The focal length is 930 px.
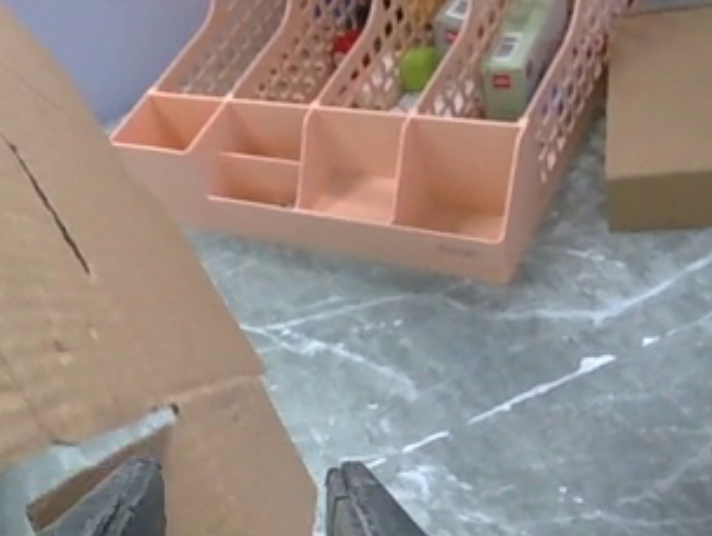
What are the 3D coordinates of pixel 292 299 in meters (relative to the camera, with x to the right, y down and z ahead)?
(-0.048, 0.024, 0.693)

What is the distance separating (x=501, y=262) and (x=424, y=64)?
0.23 meters

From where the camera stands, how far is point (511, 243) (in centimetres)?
63.6

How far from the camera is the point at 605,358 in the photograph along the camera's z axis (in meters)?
0.59

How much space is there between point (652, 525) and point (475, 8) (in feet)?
1.33

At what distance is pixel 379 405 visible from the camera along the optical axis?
60.6cm

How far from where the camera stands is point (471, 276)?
0.66 meters

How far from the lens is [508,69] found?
71.8cm

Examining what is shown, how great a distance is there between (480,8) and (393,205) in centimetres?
18.0

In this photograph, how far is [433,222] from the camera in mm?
695

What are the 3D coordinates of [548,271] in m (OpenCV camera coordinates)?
(0.131, 0.004, 0.649)

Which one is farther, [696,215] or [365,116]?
[365,116]

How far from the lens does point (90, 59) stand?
0.93 metres

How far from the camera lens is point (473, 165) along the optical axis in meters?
0.67

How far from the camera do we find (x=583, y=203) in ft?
2.25

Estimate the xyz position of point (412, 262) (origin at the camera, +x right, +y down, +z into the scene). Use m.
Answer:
(0.040, -0.003, 0.677)

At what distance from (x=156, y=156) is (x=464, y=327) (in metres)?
0.28

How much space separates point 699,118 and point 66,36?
584 mm

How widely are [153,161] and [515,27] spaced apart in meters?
0.30
